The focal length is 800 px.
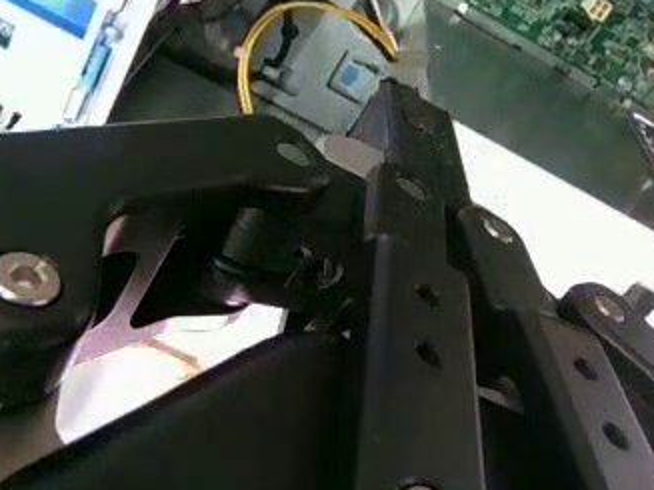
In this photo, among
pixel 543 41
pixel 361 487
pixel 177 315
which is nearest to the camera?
pixel 361 487

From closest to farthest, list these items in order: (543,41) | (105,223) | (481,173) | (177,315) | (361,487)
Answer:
(361,487)
(105,223)
(177,315)
(481,173)
(543,41)

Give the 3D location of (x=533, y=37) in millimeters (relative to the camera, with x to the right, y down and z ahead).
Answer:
(110, -111, 413)

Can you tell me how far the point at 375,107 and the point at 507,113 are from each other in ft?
0.614

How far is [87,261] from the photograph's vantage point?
0.268 ft

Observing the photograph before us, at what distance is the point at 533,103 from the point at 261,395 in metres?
0.308

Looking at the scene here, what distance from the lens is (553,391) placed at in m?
0.091

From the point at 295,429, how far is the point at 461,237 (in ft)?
0.178

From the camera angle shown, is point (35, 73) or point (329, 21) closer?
point (35, 73)

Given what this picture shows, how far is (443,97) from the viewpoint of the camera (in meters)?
0.306

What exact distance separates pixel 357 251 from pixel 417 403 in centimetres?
3.2

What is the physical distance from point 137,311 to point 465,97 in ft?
0.785

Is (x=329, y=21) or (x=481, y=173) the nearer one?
(x=481, y=173)

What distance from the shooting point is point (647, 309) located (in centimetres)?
32.6

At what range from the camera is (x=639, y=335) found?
0.392ft

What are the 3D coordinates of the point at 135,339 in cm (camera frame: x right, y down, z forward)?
(-2.5, 1.2, 10.5)

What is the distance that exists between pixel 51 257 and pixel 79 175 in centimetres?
1.5

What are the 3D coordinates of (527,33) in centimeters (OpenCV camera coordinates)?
(10.7, -11.3, 41.2)

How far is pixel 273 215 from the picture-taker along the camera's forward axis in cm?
11.2

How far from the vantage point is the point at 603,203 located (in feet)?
1.005

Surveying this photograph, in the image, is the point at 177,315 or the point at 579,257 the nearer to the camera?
the point at 177,315

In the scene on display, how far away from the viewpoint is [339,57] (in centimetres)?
44.0

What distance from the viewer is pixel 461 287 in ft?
0.328
